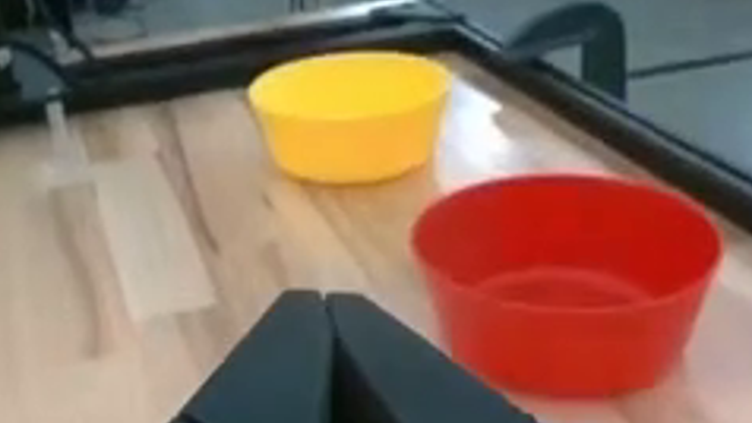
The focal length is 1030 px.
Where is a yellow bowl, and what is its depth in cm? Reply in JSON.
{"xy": [352, 131], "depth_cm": 56.8}
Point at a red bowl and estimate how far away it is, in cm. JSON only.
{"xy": [570, 260], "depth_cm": 45.4}
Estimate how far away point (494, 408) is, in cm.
7.7
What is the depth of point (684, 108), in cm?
287.3
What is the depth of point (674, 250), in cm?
41.4
